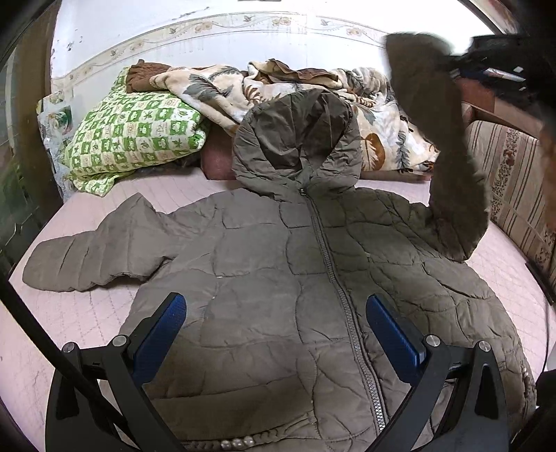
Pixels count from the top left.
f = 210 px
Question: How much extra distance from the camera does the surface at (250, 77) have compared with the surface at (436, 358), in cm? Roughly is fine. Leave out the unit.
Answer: 51

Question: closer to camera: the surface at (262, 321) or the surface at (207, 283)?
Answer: surface at (262, 321)

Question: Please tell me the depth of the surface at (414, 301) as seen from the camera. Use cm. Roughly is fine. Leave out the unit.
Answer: 21

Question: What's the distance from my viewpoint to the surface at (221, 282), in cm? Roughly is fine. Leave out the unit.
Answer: 24

